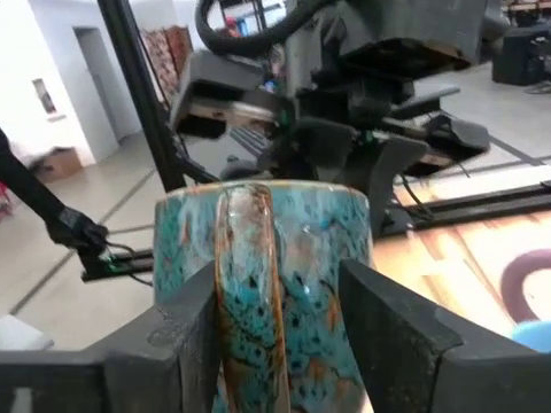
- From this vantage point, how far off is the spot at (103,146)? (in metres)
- About 5.075 m from the camera.
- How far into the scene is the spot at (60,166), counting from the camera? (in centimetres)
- Looks like 457.7 cm.
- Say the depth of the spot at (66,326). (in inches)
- The camera is 79.6 in from the spot at (66,326).
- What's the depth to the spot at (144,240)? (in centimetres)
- Looks like 282.8 cm.
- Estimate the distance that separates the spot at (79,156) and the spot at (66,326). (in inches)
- Around 130.3 in.
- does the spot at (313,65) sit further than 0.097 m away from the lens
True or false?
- true
